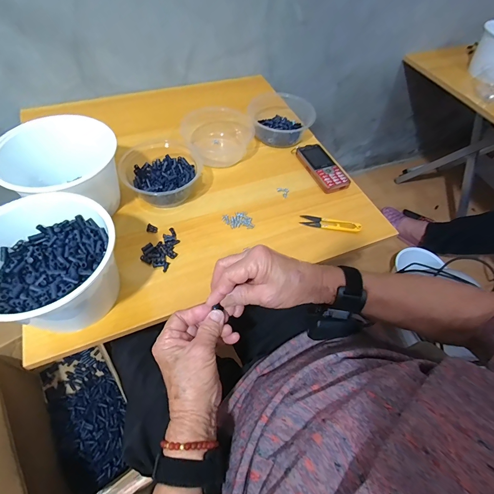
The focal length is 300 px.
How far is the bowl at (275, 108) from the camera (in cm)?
66.3
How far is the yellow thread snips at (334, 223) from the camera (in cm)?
52.5
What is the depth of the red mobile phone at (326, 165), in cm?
60.0
